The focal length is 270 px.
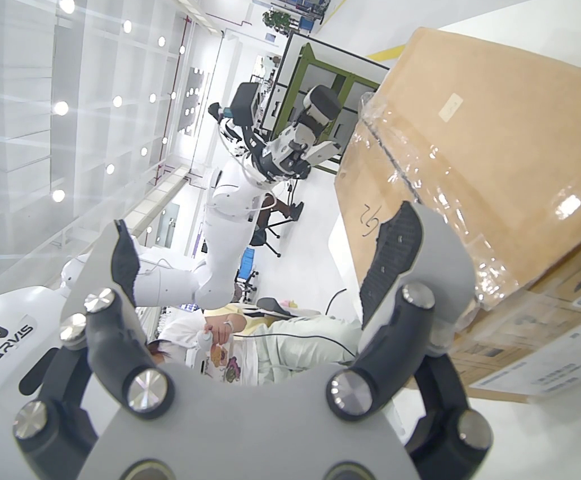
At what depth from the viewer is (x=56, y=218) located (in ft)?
13.990

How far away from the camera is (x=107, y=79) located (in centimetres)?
415.9

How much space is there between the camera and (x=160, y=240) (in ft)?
20.333

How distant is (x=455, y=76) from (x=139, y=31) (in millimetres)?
6561

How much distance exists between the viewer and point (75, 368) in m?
0.068

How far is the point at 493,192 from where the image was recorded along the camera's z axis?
0.566 feet

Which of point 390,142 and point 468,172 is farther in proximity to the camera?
point 390,142

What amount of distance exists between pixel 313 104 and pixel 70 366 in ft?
1.339

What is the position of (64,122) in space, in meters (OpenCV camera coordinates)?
(-3.741, -1.911, 3.758)

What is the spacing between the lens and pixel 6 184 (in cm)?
327.9

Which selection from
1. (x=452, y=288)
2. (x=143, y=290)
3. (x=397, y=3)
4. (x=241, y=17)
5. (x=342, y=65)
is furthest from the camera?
(x=241, y=17)

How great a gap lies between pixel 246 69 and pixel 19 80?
4397mm

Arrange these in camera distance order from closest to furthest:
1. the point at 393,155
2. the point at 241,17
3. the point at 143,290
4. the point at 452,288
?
the point at 452,288 < the point at 393,155 < the point at 143,290 < the point at 241,17

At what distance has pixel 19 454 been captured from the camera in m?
0.278

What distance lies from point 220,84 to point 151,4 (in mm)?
2085

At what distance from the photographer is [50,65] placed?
10.502 feet

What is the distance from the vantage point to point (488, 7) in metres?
1.207

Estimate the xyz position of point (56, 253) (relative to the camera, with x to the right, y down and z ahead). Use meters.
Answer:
(-4.219, 0.288, 4.355)

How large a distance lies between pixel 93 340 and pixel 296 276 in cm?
289.5

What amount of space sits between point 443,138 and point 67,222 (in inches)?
239.24

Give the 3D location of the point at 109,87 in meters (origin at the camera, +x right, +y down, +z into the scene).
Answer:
(-3.337, -2.774, 4.236)

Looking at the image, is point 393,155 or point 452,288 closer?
point 452,288

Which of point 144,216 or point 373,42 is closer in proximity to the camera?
point 373,42
